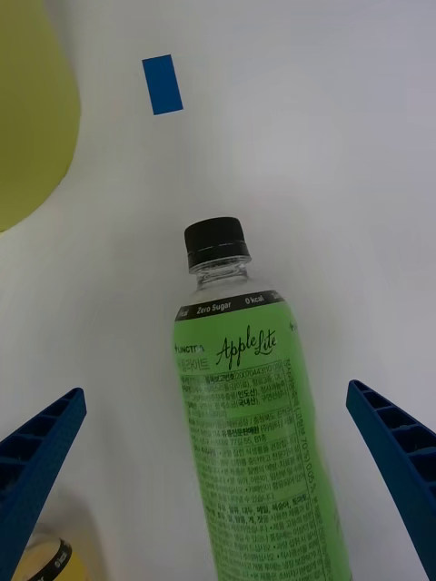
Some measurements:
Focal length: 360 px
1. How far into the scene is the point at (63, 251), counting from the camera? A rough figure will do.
21 centimeters
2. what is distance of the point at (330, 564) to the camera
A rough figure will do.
15 centimeters
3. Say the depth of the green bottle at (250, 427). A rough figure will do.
15 centimeters
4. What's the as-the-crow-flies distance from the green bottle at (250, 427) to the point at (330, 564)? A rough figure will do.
7 centimeters
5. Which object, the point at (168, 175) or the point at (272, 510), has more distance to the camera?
The point at (168, 175)
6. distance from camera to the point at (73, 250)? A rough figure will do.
21 centimeters
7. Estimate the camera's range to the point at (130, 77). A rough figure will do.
22 centimeters
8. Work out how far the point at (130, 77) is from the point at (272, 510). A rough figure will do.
25 centimeters
